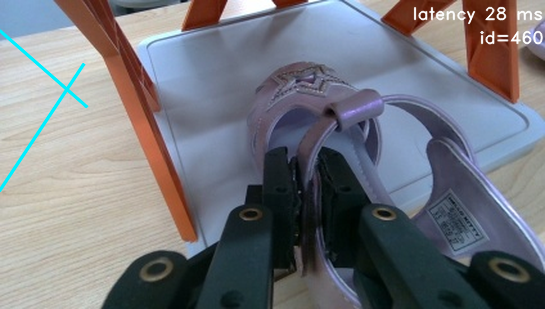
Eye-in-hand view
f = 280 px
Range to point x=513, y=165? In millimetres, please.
About 177 mm

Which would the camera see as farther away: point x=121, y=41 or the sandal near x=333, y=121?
Point x=121, y=41

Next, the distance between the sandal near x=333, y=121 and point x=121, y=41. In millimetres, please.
About 126 mm

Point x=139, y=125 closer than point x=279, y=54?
Yes

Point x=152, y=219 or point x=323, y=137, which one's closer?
Point x=323, y=137

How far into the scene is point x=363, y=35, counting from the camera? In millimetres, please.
About 268 mm

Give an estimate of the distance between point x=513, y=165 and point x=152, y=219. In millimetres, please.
About 226 mm

